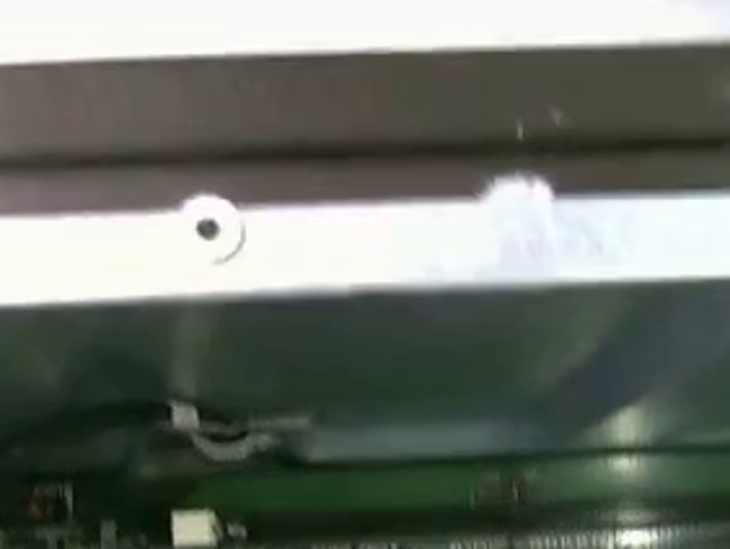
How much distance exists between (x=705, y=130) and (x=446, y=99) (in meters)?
0.02

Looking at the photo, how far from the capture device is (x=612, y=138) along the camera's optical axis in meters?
0.08

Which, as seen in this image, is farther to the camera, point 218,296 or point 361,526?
point 361,526

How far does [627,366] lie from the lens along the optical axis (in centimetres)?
16.1

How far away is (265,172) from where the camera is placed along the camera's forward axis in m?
0.08

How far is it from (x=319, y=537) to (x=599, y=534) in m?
0.06

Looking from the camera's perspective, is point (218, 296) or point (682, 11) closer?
point (218, 296)

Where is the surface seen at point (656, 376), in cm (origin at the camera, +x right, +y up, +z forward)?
(4.6, -1.7, 16.8)

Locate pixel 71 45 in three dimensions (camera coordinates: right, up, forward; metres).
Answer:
(-0.075, 0.058, 0.266)

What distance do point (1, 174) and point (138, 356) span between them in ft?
0.22

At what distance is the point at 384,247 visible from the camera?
0.251 feet

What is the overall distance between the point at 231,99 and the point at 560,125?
2.4cm

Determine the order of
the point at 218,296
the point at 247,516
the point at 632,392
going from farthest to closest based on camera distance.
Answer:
the point at 247,516 > the point at 632,392 > the point at 218,296

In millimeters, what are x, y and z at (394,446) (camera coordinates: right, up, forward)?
(6, -37, 217)

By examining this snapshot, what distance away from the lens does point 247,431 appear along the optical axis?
194 millimetres

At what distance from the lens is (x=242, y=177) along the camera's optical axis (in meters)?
0.08

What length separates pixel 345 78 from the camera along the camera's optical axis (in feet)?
0.26

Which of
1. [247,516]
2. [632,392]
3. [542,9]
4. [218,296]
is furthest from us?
[542,9]

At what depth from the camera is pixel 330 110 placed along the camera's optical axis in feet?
0.26

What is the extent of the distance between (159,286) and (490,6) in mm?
224

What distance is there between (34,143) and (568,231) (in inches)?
1.56

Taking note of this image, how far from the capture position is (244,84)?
0.08 meters
